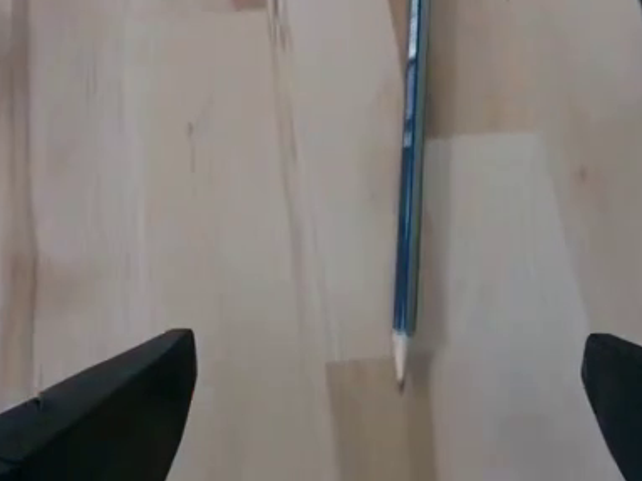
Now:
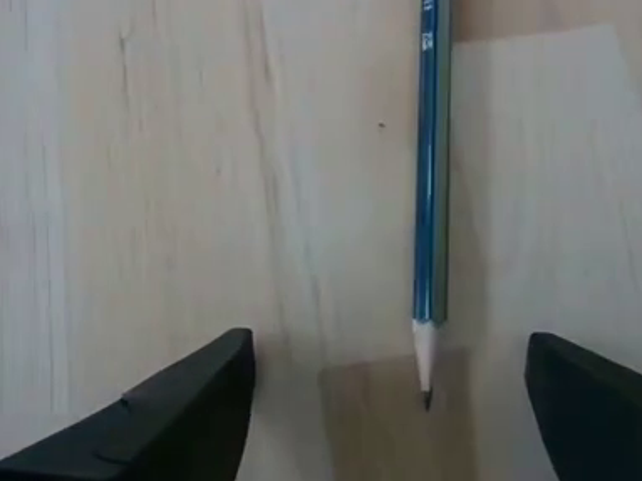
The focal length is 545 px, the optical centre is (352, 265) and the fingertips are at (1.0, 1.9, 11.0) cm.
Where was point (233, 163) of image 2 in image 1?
[269, 218]
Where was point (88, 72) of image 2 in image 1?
[166, 150]
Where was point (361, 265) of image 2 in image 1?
[357, 292]
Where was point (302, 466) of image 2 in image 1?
[312, 432]
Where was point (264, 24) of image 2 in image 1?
[292, 119]
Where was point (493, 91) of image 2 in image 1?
[453, 174]
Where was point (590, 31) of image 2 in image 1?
[521, 135]
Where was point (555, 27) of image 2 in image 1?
[497, 130]
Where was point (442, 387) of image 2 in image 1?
[412, 380]
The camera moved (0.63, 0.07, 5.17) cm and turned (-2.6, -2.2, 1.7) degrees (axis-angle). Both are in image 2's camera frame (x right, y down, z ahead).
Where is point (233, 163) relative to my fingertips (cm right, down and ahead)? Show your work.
Same point in image 1: (269, 218)
Lens distortion: small
Corrected for the turn = (269, 218) rotated by (2.6, 2.2, -1.7) degrees = (288, 195)
Disparity in x = 288 - 233 = 55 px
Pixels from centre = 288 - 352 = -64 px
Depth = (focal length * move right - pixels from centre * move ahead) / disparity = (545 * 0.63 - (-64) * 5.17) / 55 = (343.35 - (-330.88)) / 55 = 674.23 / 55 = 12.3 cm
Right of the camera = (x - centre x) * depth / focal length = (233 - 352) * 12.3 / 545 = -2.7 cm
Down from the camera = (y - centre y) * depth / focal length = (163 - 265) * 12.3 / 545 = -2.3 cm
Offset = (right, down, depth) - fingertips = (-2.7, -2.3, 12.3) - (1.0, 1.9, 11.0) = (-3.7, -4.2, 1.3) cm
Would the fingertips close on that exact spot? no
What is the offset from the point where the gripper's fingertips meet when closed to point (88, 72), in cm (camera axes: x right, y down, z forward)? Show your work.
Same point in image 1: (166, 150)
Lens distortion: small
Corrected for the turn = (166, 150) rotated by (2.6, 2.2, -1.7) degrees = (184, 131)
Disparity in x = 184 - 88 = 96 px
Pixels from centre = 184 - 352 = -168 px
Depth = (focal length * move right - pixels from centre * move ahead) / disparity = (545 * 0.63 - (-168) * 5.17) / 96 = (343.35 - (-868.56)) / 96 = 1211.91 / 96 = 12.6 cm
Right of the camera = (x - centre x) * depth / focal length = (88 - 352) * 12.6 / 545 = -6.1 cm
Down from the camera = (y - centre y) * depth / focal length = (72 - 265) * 12.6 / 545 = -4.5 cm
Offset = (right, down, depth) - fingertips = (-6.1, -4.5, 12.6) - (1.0, 1.9, 11.0) = (-7.1, -6.4, 1.6) cm
Would the fingertips close on that exact spot? no
